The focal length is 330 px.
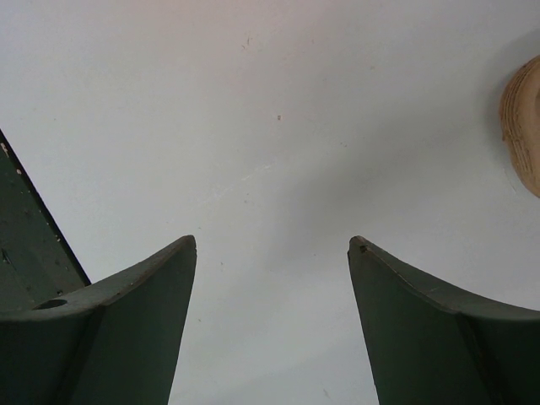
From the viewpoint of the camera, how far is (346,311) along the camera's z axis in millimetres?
304

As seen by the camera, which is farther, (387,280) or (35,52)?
(35,52)

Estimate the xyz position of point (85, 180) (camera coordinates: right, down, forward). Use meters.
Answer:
(-0.183, -0.024, 0.318)

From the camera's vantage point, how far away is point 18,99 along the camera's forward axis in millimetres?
315

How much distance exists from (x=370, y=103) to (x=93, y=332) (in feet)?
0.862

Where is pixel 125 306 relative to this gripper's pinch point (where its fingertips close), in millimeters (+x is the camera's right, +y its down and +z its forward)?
(-35, 8, -70)

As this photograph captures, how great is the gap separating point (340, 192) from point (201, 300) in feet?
0.555

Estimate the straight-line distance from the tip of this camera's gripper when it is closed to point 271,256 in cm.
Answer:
15.9

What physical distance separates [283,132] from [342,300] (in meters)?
0.162

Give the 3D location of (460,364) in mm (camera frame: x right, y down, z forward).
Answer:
(35, 30, 62)

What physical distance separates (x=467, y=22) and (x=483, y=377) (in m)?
0.286

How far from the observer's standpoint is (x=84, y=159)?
0.315 metres

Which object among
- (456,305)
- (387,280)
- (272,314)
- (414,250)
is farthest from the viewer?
(272,314)

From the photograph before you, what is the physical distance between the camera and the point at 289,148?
288 mm

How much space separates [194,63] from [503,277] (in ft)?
1.069

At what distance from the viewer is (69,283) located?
1.103ft

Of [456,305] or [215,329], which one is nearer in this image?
[456,305]

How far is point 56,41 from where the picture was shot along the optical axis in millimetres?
301

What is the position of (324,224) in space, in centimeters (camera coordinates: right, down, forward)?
(4.5, 1.8, 29.5)

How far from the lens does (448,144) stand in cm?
27.0

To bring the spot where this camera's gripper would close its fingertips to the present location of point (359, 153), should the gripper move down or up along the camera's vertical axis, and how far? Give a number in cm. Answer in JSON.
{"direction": "up", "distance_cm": 6.1}

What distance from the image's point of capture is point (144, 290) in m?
0.091

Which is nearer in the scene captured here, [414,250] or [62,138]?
[414,250]

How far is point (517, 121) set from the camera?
209mm

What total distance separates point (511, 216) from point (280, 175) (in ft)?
0.647

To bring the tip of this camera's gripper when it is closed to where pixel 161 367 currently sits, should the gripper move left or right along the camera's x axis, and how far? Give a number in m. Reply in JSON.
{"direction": "left", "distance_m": 0.035}

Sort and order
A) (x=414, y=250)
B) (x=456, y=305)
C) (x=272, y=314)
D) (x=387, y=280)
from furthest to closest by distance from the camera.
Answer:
(x=272, y=314)
(x=414, y=250)
(x=387, y=280)
(x=456, y=305)
